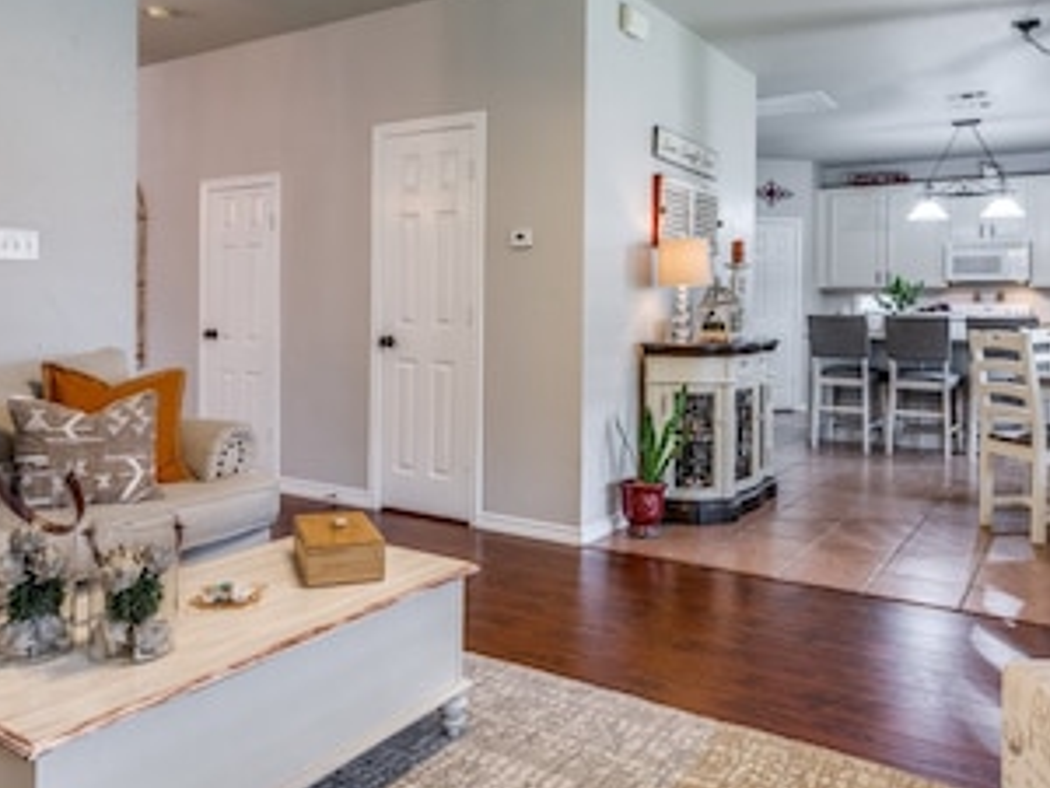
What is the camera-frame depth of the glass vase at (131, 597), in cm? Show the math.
Opposite edges: (130, 518), (138, 662)
Real size parallel to the image plane ≈ 26.0 cm
Size in pixels = √((138 − 130)² + (662 − 518)²) = 144 px
Focal length ≈ 900 px
Distance from the camera = focal length × real size / size in pixels = 900 × 26.0 / 144 = 162.5 cm
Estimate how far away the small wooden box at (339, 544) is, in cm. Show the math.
Opposite edges: (292, 549), (386, 549)
Real size parallel to the image plane ≈ 21.2 cm
Size in pixels = 386 − 292 = 94 px
Distance from the camera = focal length × real size / size in pixels = 900 × 21.2 / 94 = 203.0 cm
